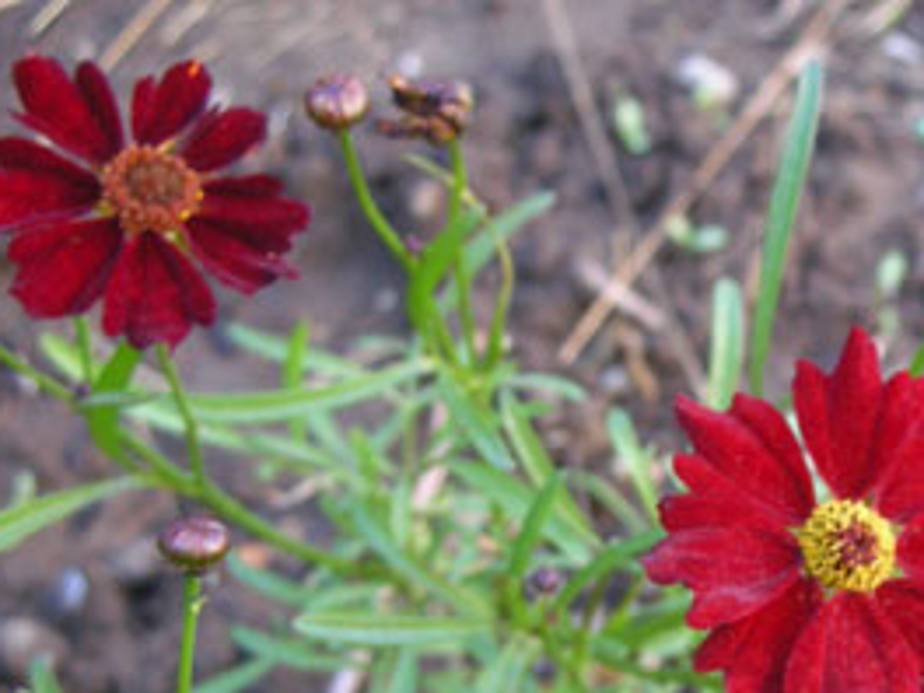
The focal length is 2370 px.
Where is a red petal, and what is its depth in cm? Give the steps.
Pixel: (841, 414)
Opposite edges: (838, 495), (848, 334)
Apparent span = sqrt((848 - 838)**2 + (495 - 334)**2) = 161 px
Real span ~ 1.7 cm
Depth = focal length * real span / apparent span = 2370 * 1.7 / 161 = 25.0 cm
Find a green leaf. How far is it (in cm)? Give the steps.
Pixel: (785, 215)
Opposite edges: (750, 390), (813, 61)
Apparent span = sqrt((813 - 750)**2 + (390 - 61)**2) = 335 px
Real span ~ 4.2 cm
Depth = focal length * real span / apparent span = 2370 * 4.2 / 335 = 29.7 cm
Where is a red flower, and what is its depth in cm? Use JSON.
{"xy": [841, 551], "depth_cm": 25.5}
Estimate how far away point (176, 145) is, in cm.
28.8
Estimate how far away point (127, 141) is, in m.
0.290
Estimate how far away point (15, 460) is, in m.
0.377
